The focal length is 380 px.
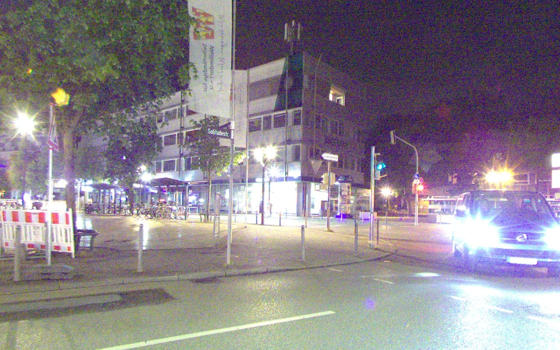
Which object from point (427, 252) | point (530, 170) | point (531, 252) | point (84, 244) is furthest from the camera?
point (530, 170)

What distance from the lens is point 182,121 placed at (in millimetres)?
51168

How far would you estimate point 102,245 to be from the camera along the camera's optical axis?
10.1m

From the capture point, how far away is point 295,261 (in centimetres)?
905

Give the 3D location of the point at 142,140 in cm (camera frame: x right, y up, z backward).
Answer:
(-1099, 262, -2985)

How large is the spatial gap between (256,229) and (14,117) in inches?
400

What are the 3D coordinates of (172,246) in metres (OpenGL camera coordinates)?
(-3.14, -1.99, -10.81)

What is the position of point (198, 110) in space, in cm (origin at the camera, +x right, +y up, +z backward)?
(-174, 131, -811)

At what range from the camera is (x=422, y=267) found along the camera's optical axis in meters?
8.90

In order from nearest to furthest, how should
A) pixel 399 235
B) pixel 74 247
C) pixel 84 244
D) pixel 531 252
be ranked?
pixel 531 252 → pixel 74 247 → pixel 84 244 → pixel 399 235

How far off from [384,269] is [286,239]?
5544 millimetres

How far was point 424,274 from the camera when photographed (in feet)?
26.3

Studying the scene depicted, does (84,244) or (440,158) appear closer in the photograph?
(84,244)

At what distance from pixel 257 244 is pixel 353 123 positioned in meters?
37.3

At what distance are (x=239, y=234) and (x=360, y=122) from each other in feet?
121

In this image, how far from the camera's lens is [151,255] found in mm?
8810

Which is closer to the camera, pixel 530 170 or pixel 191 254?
pixel 191 254

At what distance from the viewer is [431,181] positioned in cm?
4811

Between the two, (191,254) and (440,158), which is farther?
(440,158)

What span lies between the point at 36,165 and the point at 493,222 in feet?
191

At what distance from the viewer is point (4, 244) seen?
8853 millimetres

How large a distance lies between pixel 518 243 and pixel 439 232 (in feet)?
39.9

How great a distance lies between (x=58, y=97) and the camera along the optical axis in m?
8.62
